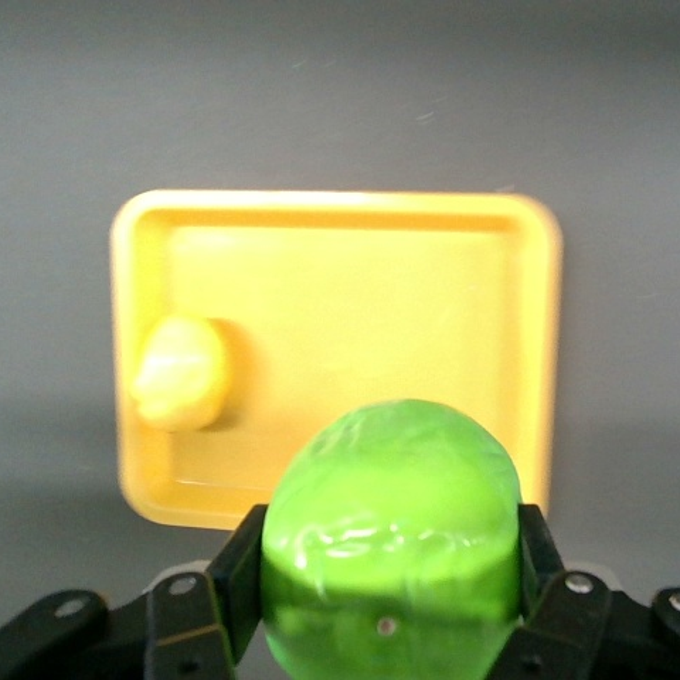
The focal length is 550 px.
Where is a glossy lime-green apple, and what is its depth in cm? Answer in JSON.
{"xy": [393, 556], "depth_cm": 12.4}
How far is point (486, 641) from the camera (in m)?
0.129
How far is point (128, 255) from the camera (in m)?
0.410
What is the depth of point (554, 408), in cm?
42.6
